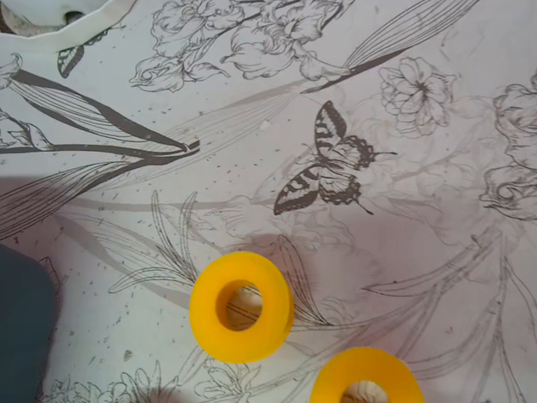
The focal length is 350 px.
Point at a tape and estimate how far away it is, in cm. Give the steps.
Position in the image: (241, 269)
Edges: (189, 307), (294, 307)
Size in pixels = 294 - 189 = 105 px
Actual size ≈ 6.0 cm
Depth = focal length · actual size / size in pixels = 350 · 6.0 / 105 = 20.0 cm
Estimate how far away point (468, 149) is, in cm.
24.0
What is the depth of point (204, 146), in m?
0.26
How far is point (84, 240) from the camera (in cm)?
24.9
